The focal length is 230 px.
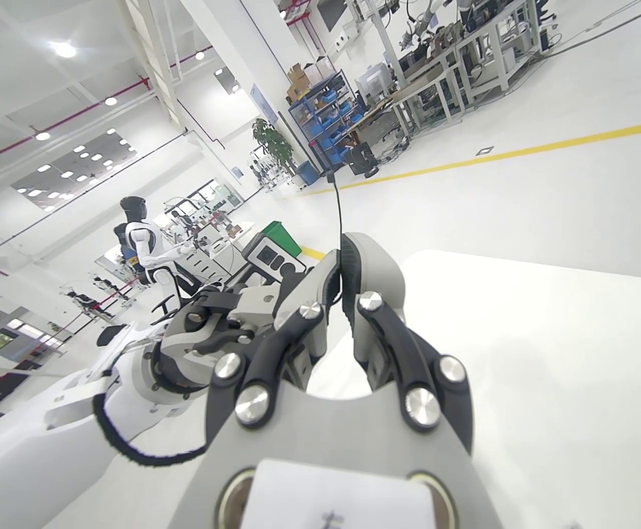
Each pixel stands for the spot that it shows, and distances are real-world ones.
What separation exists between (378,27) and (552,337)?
4.406 metres

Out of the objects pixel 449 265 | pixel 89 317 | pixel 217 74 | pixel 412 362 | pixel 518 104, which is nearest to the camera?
pixel 412 362

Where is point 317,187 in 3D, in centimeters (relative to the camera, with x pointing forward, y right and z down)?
(484.9, -48.7, -130.9)

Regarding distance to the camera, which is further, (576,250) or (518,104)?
(518,104)

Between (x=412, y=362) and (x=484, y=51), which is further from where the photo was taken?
(x=484, y=51)

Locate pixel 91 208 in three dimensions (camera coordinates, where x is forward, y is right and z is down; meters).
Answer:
(5.363, -5.956, -0.945)

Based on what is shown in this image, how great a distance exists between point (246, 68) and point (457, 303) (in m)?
5.347

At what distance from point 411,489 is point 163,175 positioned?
25.854 feet

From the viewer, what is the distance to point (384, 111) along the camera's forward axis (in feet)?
11.856

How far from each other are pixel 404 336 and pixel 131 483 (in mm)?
2439

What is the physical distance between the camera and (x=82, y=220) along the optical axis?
17.311 feet

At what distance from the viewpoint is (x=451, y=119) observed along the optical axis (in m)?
3.147

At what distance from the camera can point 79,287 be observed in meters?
5.210

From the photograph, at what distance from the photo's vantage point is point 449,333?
0.348 metres

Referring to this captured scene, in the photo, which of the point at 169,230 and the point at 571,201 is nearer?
the point at 571,201

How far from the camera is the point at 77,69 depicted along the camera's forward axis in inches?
175.33

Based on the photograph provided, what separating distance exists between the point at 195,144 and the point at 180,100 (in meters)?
1.189

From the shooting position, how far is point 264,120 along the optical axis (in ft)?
16.616

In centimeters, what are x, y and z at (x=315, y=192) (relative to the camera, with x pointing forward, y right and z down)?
(458.4, -49.1, -112.3)

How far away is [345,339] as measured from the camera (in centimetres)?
45.5

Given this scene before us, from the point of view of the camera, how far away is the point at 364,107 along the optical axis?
3983mm

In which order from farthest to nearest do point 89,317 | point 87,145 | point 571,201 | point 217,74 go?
point 217,74
point 87,145
point 89,317
point 571,201

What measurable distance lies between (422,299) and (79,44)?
24.122ft
